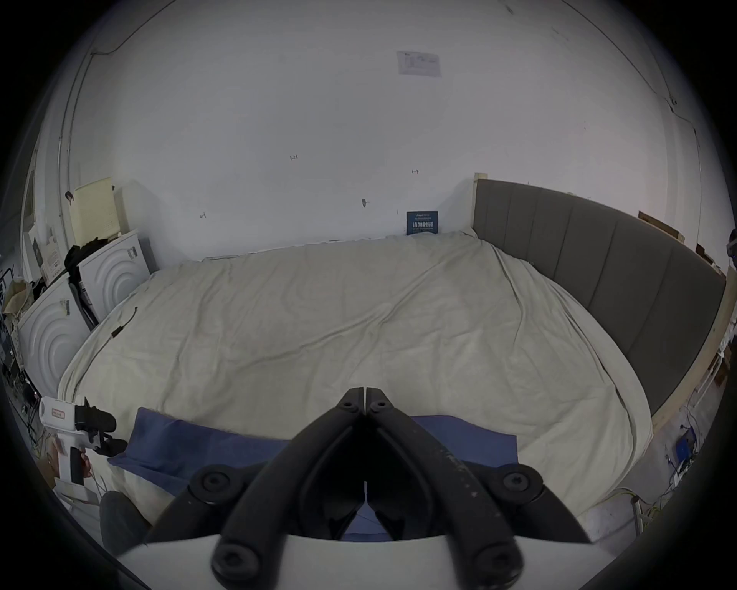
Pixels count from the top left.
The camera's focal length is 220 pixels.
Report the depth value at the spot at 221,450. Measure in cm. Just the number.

22.6

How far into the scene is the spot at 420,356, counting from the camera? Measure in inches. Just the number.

15.3

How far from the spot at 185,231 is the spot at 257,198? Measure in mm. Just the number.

593

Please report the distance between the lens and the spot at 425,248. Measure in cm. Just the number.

86.2

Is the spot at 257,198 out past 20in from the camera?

yes

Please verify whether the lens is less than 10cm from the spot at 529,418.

no

